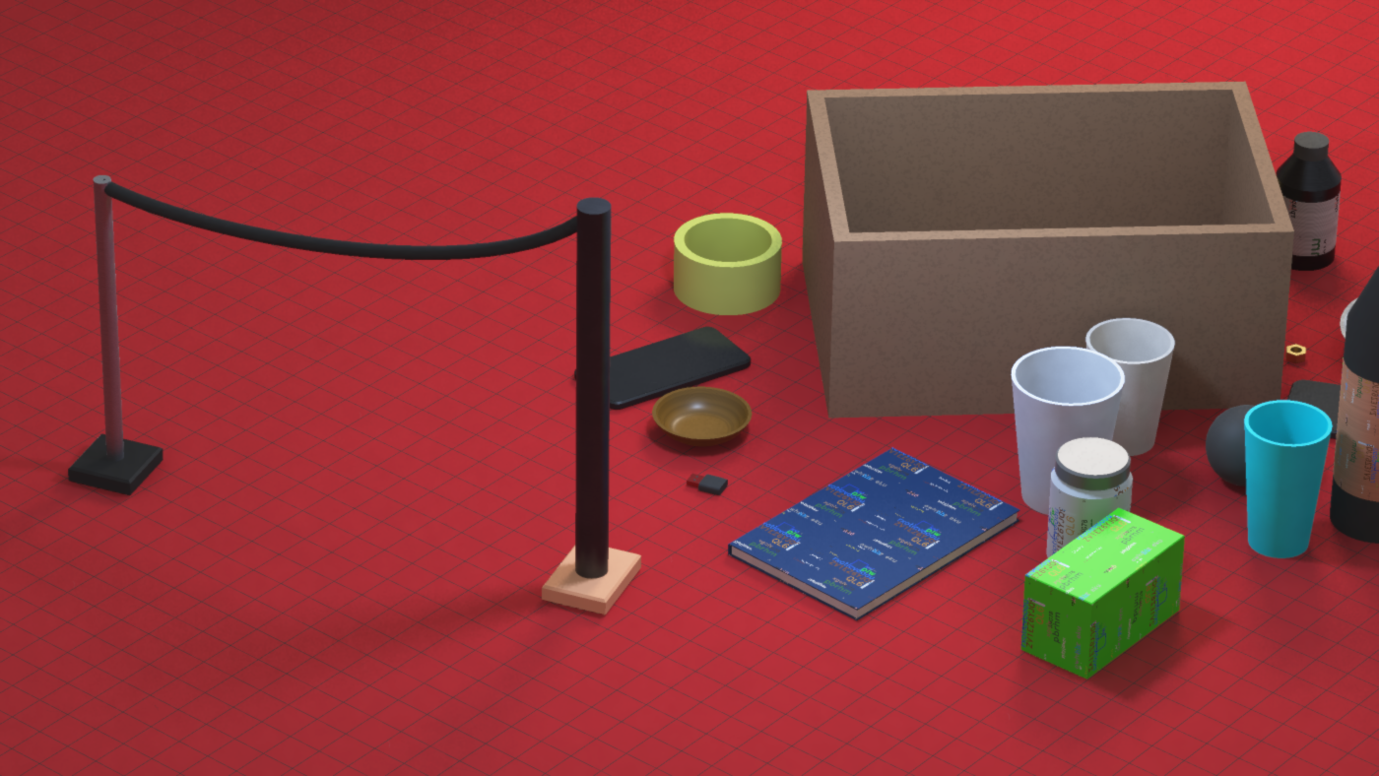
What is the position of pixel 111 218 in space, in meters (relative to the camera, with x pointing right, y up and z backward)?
(-0.459, 0.135, -4.369)

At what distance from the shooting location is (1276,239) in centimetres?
452.4

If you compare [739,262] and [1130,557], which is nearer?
[1130,557]

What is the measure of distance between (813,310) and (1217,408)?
36.2cm

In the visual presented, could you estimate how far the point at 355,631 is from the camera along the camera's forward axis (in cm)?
430.4

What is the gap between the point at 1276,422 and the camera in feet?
14.46

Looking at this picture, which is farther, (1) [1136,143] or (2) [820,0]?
(2) [820,0]

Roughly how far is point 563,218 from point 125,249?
388 millimetres

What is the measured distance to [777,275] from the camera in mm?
4739

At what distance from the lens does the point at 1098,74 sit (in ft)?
16.76

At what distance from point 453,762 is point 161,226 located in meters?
0.86

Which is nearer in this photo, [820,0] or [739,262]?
[739,262]

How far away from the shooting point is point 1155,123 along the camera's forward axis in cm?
474.2

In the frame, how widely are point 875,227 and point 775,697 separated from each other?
668 mm

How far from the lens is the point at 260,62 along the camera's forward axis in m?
5.11

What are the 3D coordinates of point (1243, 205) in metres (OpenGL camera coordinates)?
(0.472, 0.156, -4.685)

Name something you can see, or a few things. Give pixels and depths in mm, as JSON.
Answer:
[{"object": "cup", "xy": [1142, 375], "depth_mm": 4490}, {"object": "USB stick", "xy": [708, 484], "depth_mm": 4481}]

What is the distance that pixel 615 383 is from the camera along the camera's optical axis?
15.129ft
